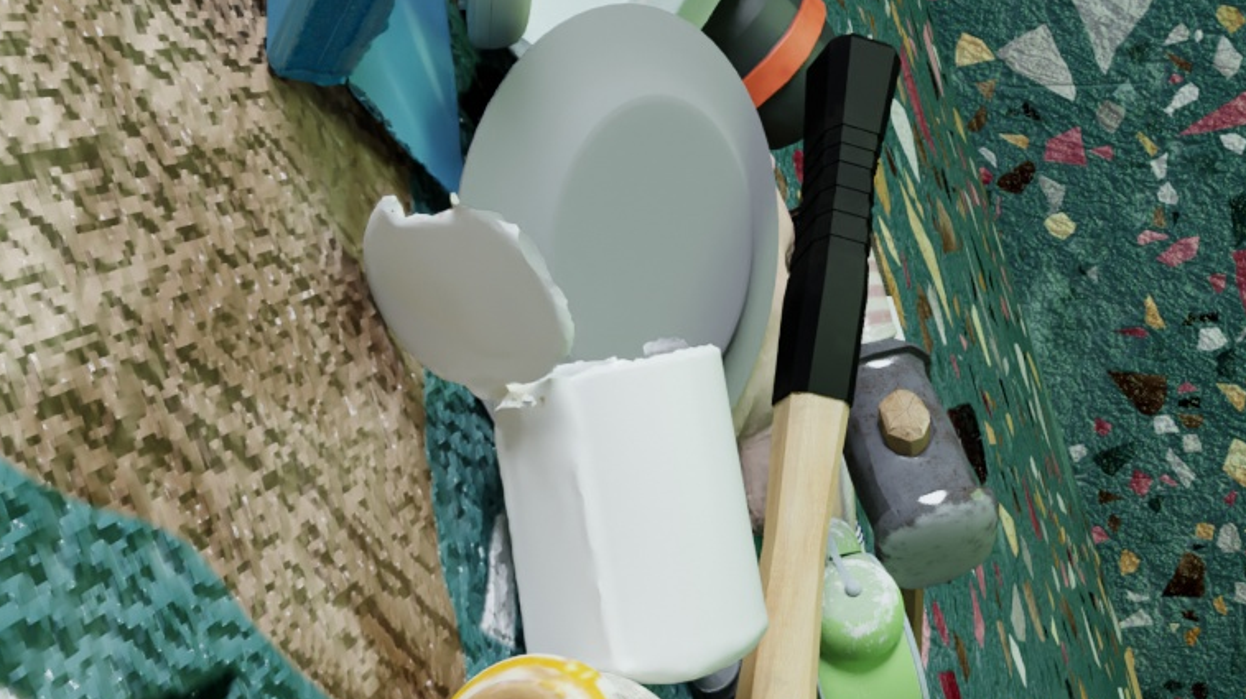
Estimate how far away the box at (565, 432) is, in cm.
45.9
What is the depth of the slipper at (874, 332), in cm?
83.7
